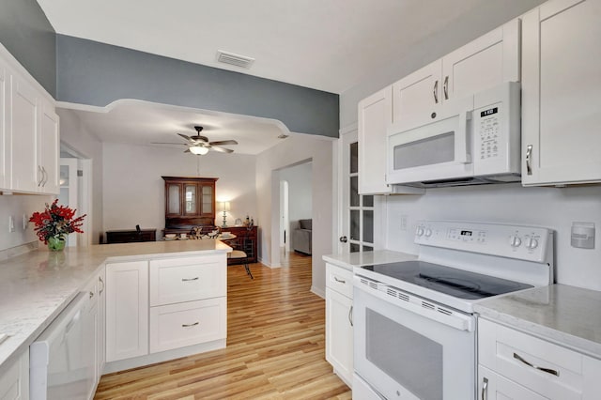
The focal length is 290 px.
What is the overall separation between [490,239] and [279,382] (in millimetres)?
1744

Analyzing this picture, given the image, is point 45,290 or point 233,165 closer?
point 45,290

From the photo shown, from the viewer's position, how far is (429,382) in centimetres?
133

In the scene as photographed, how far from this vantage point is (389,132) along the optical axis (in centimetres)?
193

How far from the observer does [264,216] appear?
6.36 m

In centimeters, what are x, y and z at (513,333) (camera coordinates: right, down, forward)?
(75, 47, 101)

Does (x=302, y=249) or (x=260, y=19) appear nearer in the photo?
(x=260, y=19)

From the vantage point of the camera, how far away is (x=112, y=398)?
1951 millimetres

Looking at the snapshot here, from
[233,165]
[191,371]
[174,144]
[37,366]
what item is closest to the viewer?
[37,366]

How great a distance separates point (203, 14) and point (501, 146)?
196cm

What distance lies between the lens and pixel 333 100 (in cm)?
329

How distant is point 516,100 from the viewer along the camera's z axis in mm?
1298

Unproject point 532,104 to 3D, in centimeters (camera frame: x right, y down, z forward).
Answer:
(102, -42, 125)

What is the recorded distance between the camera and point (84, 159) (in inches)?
173

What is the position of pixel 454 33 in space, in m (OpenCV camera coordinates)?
(1.08, -1.18, 2.02)

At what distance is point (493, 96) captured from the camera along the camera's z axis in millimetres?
1339

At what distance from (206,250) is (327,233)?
1802 mm

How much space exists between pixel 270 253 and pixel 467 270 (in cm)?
448

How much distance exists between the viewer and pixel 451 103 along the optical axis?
1.53 m

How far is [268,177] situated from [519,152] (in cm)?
515

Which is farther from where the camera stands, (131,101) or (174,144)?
(174,144)

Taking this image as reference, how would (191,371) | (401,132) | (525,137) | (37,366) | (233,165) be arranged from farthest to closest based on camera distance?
(233,165)
(191,371)
(401,132)
(525,137)
(37,366)

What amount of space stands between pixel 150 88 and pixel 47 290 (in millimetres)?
1721
